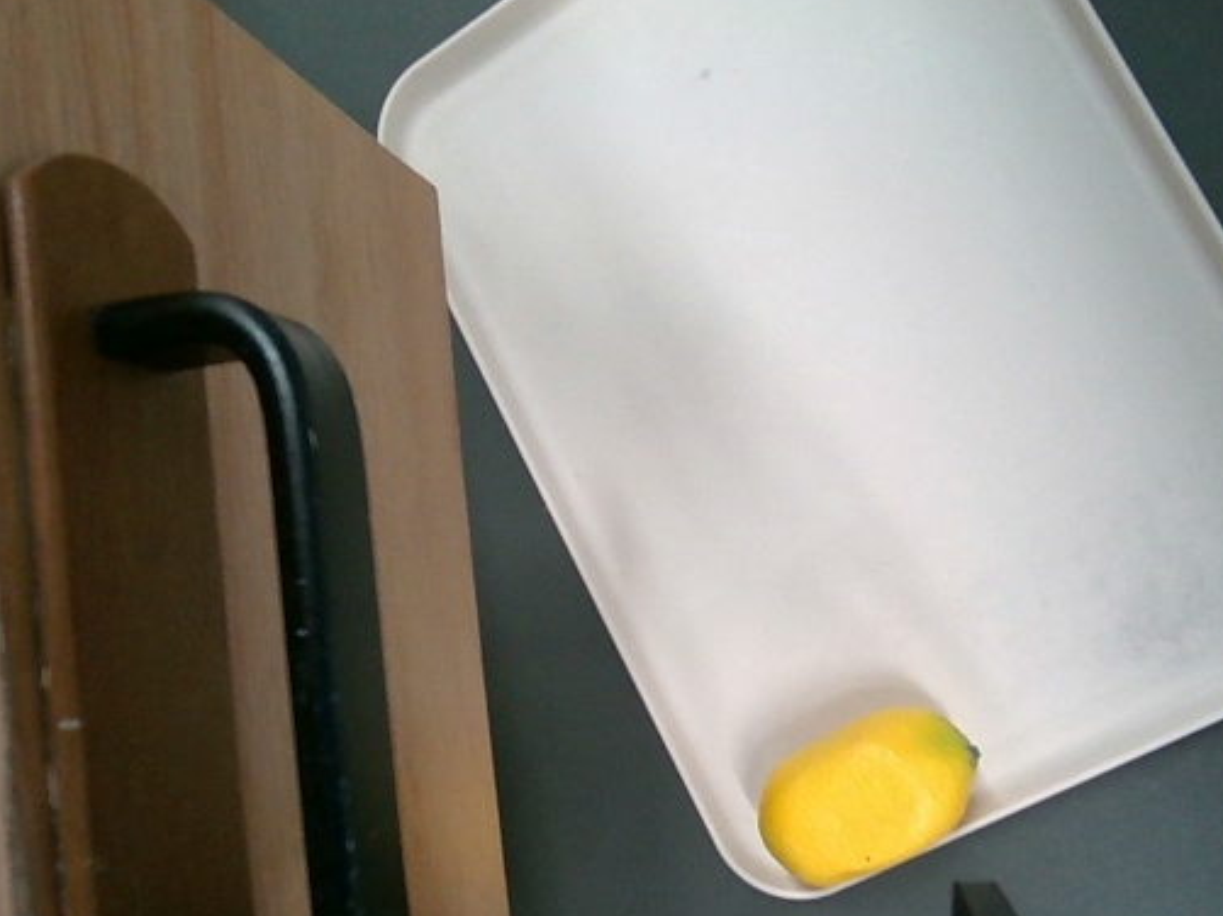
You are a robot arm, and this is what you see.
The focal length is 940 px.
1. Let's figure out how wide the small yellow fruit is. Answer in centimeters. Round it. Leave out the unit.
5
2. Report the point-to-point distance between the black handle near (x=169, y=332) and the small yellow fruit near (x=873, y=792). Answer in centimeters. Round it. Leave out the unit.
26
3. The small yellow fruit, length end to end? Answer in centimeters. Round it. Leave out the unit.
8
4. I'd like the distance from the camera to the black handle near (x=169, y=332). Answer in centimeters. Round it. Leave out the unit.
13
